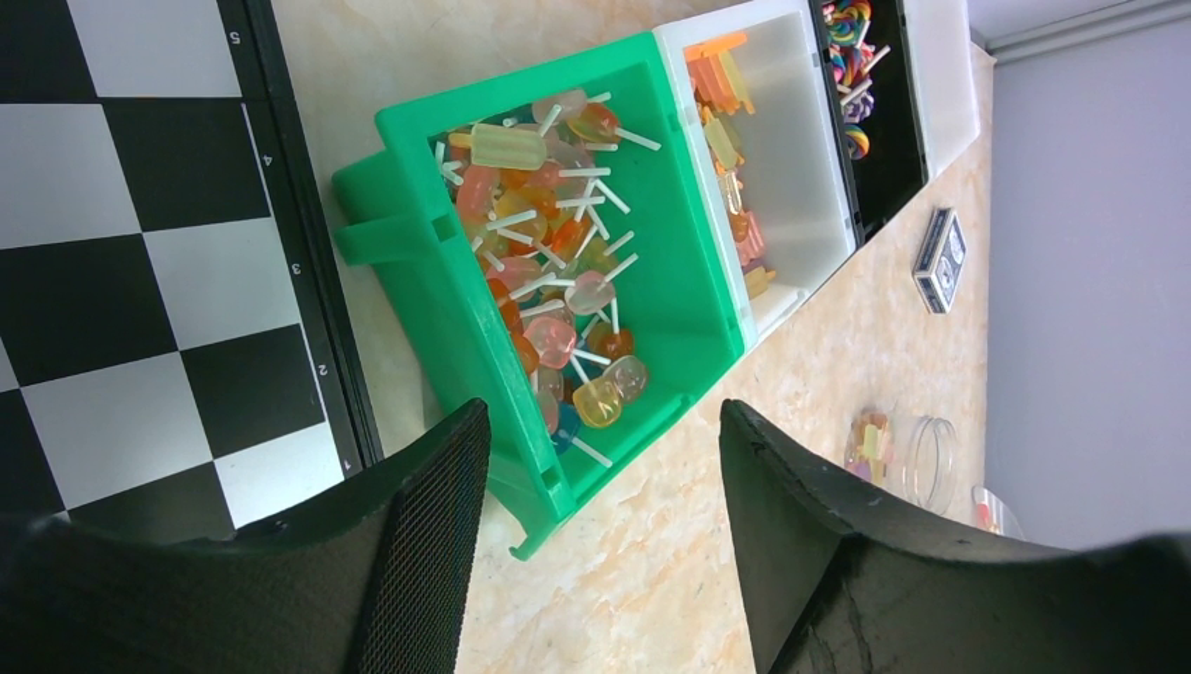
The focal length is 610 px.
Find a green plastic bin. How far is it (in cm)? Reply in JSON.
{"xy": [403, 235], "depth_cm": 18.4}
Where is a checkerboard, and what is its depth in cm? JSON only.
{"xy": [184, 421], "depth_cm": 18.2}
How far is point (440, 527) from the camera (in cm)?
10.3
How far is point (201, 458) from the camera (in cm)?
18.6
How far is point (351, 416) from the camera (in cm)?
21.6
